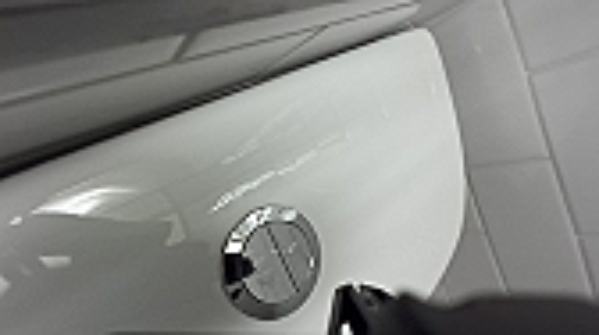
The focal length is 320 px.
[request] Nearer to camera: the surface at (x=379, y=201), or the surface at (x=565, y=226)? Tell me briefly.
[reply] It's the surface at (x=379, y=201).
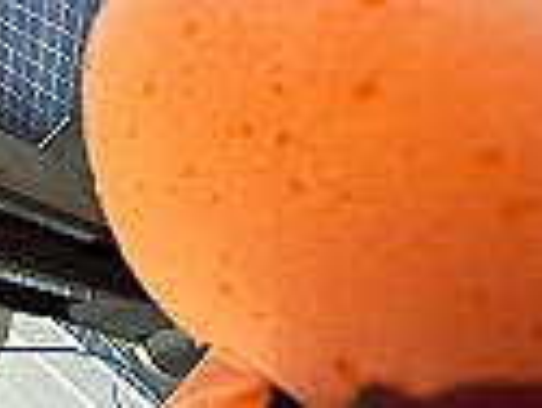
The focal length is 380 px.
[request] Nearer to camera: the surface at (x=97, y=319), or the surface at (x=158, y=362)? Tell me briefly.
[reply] It's the surface at (x=97, y=319).
